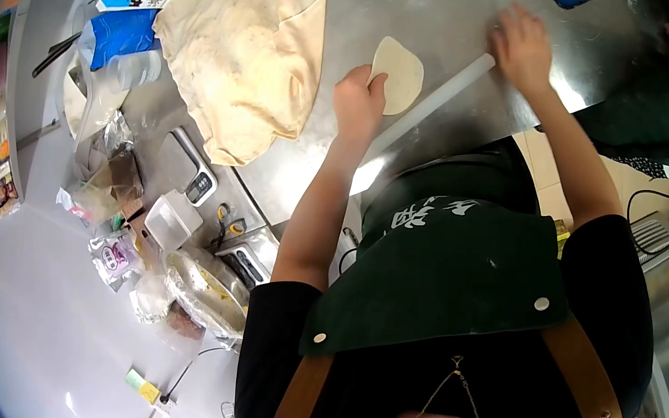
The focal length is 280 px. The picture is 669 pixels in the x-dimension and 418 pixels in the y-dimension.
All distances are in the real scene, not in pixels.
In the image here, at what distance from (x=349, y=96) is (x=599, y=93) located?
496 millimetres

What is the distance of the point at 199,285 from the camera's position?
0.906m

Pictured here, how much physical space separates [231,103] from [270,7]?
21.6 cm

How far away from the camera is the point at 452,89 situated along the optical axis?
41.5 cm

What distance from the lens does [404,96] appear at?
1.436 ft

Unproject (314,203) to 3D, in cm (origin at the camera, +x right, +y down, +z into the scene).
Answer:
(-2.5, -0.7, 36.0)

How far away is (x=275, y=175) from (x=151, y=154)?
1.593 ft

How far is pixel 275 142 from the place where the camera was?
0.581 m

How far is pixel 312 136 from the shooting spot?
550 mm

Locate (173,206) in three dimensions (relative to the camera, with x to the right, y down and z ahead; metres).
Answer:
(-0.452, -0.002, 0.687)

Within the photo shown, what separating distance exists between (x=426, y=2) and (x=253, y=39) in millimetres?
325

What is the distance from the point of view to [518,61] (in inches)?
11.21

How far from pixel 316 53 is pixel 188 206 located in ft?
1.798

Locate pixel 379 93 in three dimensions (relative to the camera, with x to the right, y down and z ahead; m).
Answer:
(0.060, -0.162, 0.363)

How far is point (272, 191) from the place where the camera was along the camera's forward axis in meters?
0.653

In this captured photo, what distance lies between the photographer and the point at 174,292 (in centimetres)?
84.6

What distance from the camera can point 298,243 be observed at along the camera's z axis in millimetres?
361

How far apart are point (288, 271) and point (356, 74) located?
28.0cm
